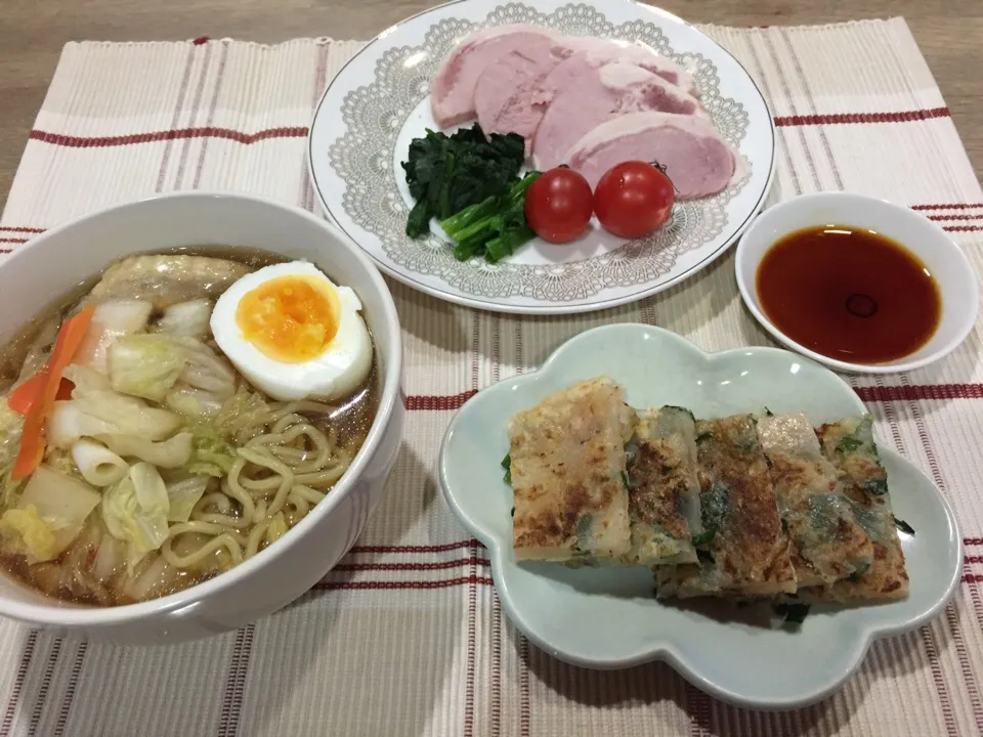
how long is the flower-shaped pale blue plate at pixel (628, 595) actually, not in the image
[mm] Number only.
180
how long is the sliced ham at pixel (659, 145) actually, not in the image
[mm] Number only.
77
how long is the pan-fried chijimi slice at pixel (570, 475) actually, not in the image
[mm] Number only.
62
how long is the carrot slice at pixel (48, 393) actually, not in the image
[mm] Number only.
59
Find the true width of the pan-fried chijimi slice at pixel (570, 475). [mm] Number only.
39
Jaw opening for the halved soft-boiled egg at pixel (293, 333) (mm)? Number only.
44
